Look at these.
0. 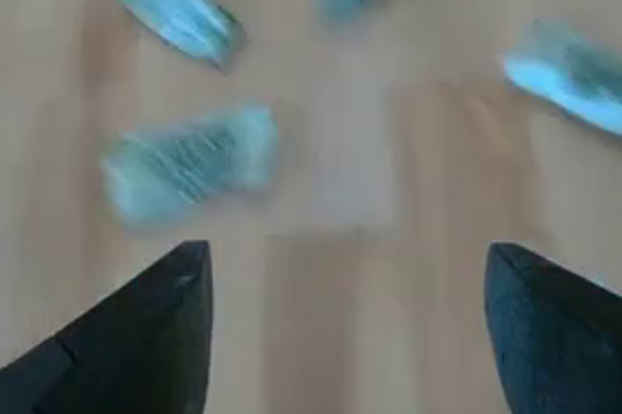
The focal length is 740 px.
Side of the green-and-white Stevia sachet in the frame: left.
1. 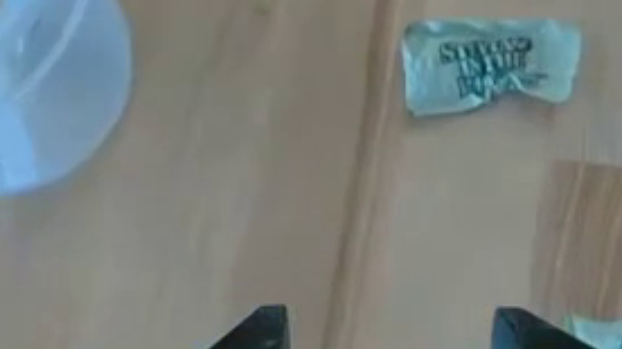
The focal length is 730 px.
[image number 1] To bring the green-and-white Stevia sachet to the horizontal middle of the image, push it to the left.
